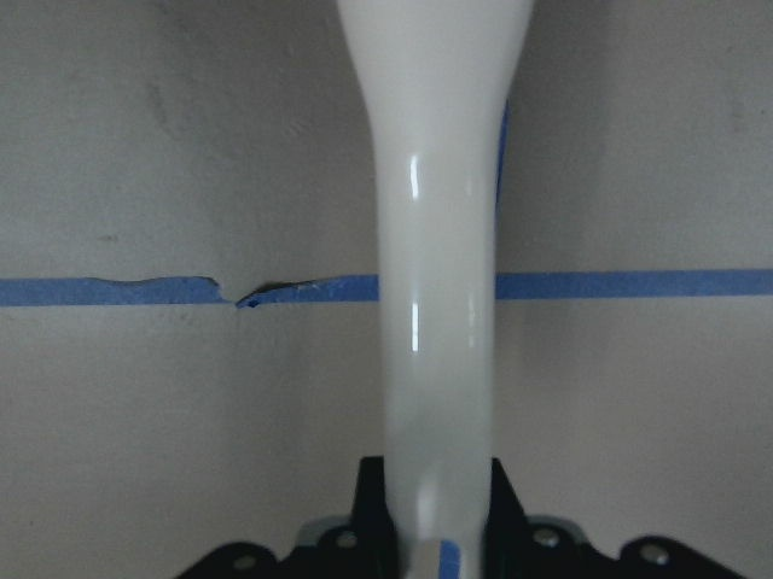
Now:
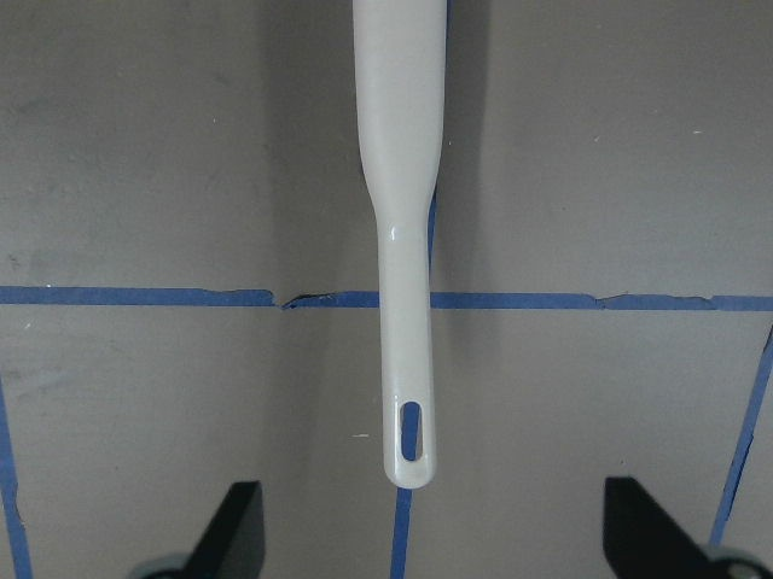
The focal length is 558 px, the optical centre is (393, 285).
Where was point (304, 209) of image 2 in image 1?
[255, 130]
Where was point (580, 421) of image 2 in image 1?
[732, 460]
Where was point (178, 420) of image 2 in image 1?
[101, 466]
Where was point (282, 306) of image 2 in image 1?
[235, 304]
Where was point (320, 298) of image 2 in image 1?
[301, 288]
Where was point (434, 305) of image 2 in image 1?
[501, 295]
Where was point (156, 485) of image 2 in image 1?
[90, 543]
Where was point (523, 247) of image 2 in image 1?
[675, 190]
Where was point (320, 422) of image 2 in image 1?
[319, 466]
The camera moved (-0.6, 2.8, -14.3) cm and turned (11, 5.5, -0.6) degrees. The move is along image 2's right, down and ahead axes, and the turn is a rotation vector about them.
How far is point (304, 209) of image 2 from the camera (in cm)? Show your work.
In image 1: (255, 130)
Lens distortion: small
With the camera's turn undone = (255, 130) rotated by (-11, -5.5, 0.6) degrees = (203, 237)
Disparity in x = 203 − 304 = -101 px
Pixels from centre = 203 − 393 = -190 px
Depth = (focal length × move right − pixels from centre × move ahead) ÷ disparity = (558 × (-0.6) − (-190) × (-14.3)) ÷ (-101) = (-334.8 − 2717) ÷ (-101) = -3051.8 ÷ (-101) = 30.2 cm
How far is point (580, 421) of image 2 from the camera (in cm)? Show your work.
In image 1: (732, 460)
Lens distortion: small
With the camera's turn undone = (732, 460) rotated by (-11, -5.5, 0.6) degrees = (684, 577)
Disparity in y = 577 − 421 = 156 px
Pixels from centre = 577 − 285 = 292 px
Depth = (focal length × move down − pixels from centre × move ahead) ÷ disparity = (558 × 2.8 − 292 × (-14.3)) ÷ 156 = (1562.4 − (-4175.6)) ÷ 156 = 5738 ÷ 156 = 36.8 cm
